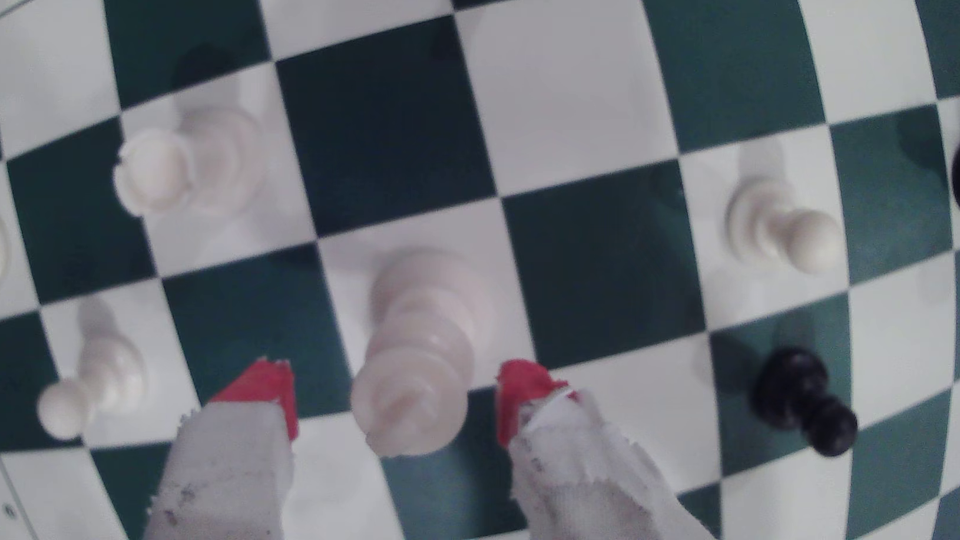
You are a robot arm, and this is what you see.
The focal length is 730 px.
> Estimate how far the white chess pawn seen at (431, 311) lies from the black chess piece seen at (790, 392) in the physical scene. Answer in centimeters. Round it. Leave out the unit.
8
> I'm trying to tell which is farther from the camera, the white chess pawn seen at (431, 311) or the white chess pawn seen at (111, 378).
white chess pawn seen at (111, 378)
